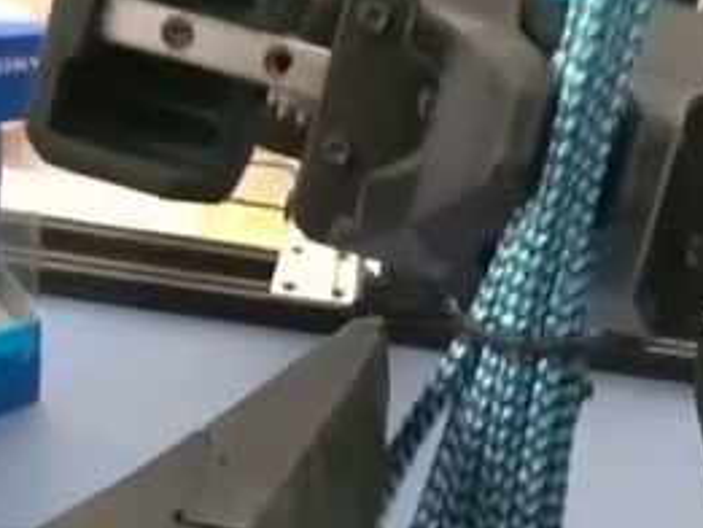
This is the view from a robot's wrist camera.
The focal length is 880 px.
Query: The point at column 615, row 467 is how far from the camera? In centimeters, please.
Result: 52.1
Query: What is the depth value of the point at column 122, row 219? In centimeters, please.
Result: 67.7
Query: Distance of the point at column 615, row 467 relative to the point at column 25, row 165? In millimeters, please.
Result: 368
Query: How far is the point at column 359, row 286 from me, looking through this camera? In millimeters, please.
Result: 632
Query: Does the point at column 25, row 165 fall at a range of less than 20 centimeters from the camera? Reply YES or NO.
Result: NO
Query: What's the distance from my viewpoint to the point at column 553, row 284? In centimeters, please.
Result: 10.0
